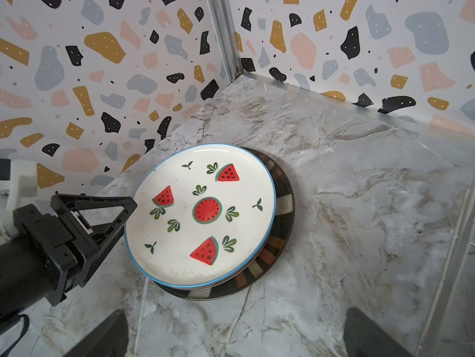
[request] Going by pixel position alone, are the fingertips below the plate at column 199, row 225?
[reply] Yes.
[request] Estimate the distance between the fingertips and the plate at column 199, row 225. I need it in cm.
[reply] About 20.1 centimetres from the plate at column 199, row 225.
